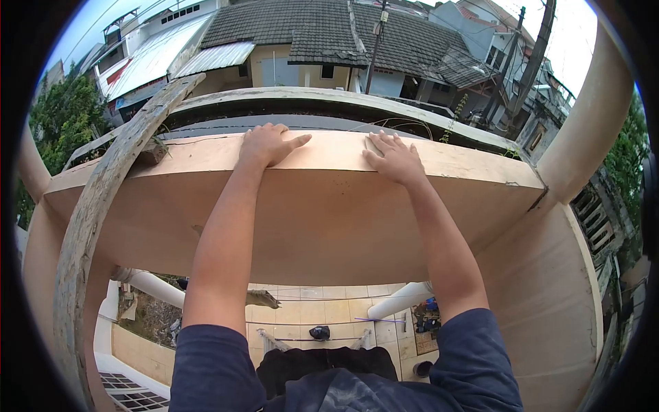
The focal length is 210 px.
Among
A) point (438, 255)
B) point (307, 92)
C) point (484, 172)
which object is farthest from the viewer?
point (307, 92)

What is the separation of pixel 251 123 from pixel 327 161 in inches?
36.26

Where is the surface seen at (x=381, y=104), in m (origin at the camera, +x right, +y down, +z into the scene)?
(0.263, -0.594, 1.105)

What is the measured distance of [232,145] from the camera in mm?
435

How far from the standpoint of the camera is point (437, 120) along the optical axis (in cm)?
113.8

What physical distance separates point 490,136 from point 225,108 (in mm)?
1821

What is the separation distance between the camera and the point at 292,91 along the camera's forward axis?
3.728 feet

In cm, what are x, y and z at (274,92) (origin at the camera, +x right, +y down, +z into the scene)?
(-38.0, -69.5, 110.9)

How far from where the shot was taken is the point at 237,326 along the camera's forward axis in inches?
9.08

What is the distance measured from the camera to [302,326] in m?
2.865

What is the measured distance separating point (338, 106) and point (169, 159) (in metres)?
0.929

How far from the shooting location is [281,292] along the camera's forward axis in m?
3.464

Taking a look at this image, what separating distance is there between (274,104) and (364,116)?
522 millimetres

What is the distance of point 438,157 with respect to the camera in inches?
19.26

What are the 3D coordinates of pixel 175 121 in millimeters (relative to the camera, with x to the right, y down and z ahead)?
(-1046, -552, 981)

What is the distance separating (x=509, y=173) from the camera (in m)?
0.504

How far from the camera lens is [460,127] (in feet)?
3.672

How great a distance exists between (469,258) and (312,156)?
362 millimetres

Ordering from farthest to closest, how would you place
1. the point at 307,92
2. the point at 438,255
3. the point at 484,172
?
1. the point at 307,92
2. the point at 484,172
3. the point at 438,255

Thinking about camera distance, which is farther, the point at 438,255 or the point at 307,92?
the point at 307,92

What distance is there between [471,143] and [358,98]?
29.98 inches

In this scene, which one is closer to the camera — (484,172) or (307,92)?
(484,172)
